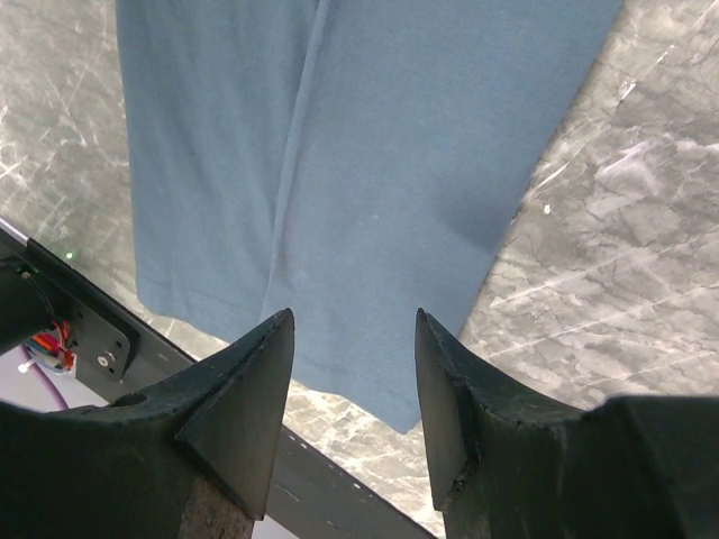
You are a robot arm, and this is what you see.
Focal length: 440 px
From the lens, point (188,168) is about 27 centimeters away.
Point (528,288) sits 22 centimeters from the camera.
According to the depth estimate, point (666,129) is 17 centimeters from the camera.
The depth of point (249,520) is 10 centimeters.
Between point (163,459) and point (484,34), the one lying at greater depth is point (484,34).
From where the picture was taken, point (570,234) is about 20 centimeters away.
